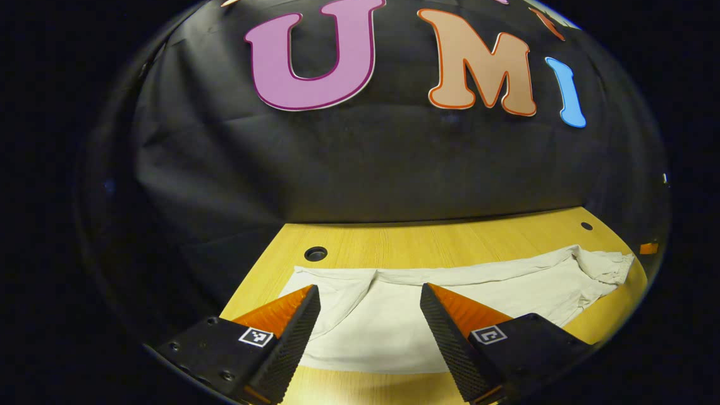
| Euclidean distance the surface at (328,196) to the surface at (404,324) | 36.2 cm |
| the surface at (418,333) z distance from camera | 23.1 cm |
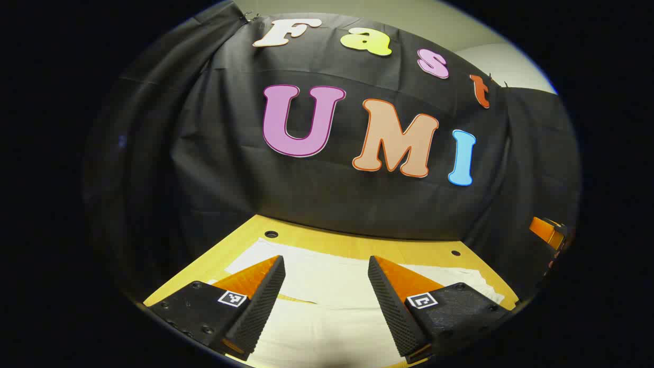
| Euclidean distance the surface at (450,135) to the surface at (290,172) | 70.8 cm |
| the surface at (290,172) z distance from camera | 67.6 cm |
